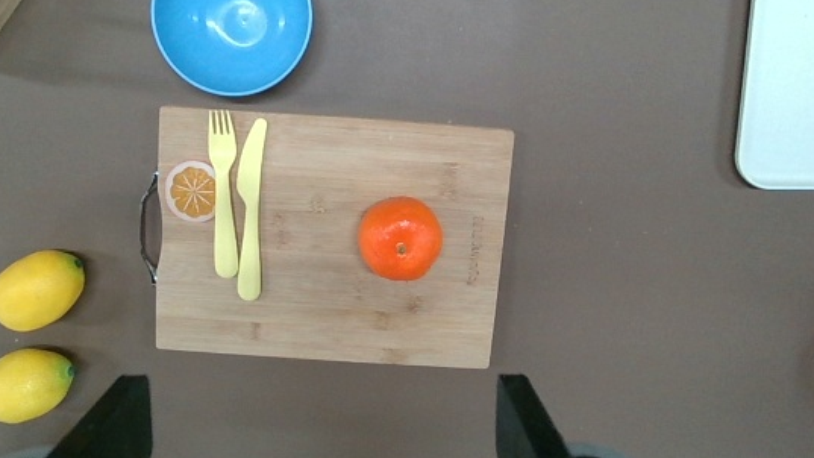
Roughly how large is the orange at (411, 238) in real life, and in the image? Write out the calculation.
Physical size ≈ 7.2 cm
Endpoints: (358, 238), (441, 238)
Size in the image = 441 − 358 = 83 px
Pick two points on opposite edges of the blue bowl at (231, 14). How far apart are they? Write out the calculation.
Physical size ≈ 13.3 cm
Endpoints: (152, 14), (311, 14)
Size in the image = 311 − 152 = 159 px
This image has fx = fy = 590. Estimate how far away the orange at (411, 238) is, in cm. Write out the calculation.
Distance from the camera = focal length × physical size ÷ size in the image = 590 × 7.2 ÷ 83 = 51.2 cm
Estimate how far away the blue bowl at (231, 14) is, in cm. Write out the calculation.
Distance from the camera = focal length × physical size ÷ size in the image = 590 × 13.3 ÷ 159 = 49.4 cm
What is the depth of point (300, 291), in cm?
56.4
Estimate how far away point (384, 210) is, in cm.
51.3
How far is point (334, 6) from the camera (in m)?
0.540
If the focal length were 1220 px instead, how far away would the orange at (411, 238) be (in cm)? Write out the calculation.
Distance from the camera = focal length × physical size ÷ size in the image = 1220 × 7.2 ÷ 83 = 105.8 cm
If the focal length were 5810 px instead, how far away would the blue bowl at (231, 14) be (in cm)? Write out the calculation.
Distance from the camera = focal length × physical size ÷ size in the image = 5810 × 13.3 ÷ 159 = 486.0 cm
